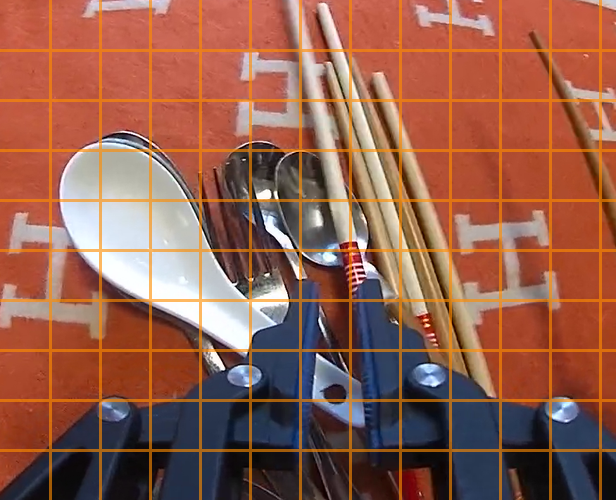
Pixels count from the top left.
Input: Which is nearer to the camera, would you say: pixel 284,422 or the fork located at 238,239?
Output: Pixel 284,422.
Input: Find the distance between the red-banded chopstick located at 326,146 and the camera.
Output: Roughly 15.6 cm.
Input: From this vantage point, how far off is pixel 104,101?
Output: Roughly 16.0 cm.
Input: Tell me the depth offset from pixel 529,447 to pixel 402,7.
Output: Roughly 12.8 cm.
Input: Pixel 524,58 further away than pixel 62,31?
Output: Yes.
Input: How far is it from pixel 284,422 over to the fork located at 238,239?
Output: Roughly 8.0 cm.
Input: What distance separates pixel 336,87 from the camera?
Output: Roughly 17.3 cm.
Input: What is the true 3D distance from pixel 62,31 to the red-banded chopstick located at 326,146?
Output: Roughly 14.4 cm.
